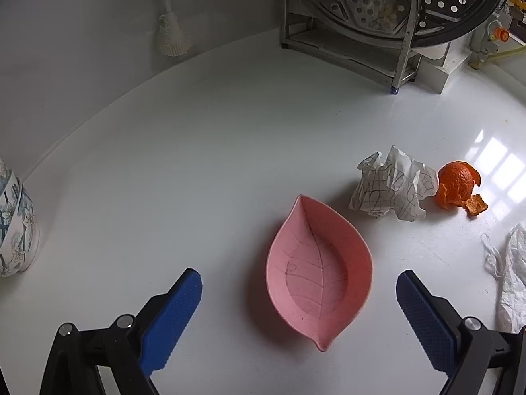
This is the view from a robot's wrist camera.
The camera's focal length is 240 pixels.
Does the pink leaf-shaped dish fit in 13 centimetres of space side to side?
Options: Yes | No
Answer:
Yes
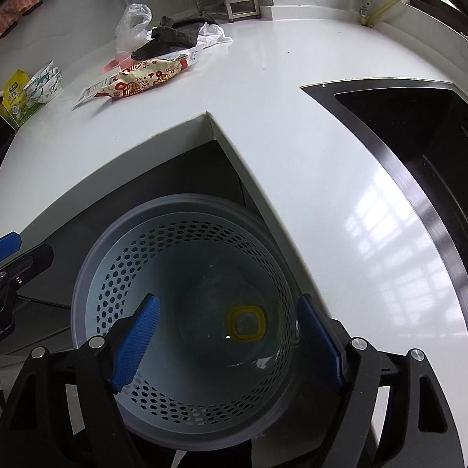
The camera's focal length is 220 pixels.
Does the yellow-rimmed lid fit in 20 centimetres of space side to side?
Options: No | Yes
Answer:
Yes
